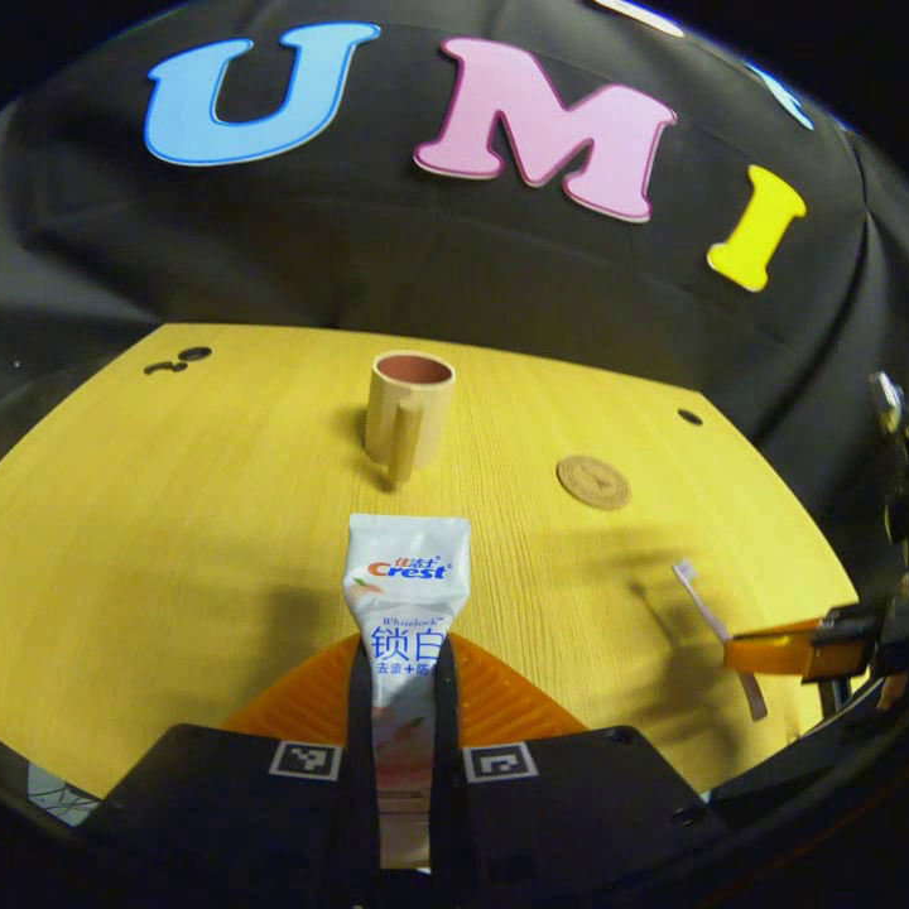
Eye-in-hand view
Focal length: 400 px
[request] Taking the top-left corner as the origin, which would have the minimum y pixel coordinate, the toothpaste tube or the beige cup?
[reply] the beige cup
[request] If the gripper traveled in a straight line from the camera to each object, which trip would be shorter, the toothpaste tube or the beige cup?
[reply] the toothpaste tube
[request] Looking from the bottom of the picture upward, is the toothpaste tube seen later than the beige cup?
[reply] no
[request] Should the photographer's focus distance for the toothpaste tube be set farther or nearer compared with that for the beige cup?
[reply] nearer
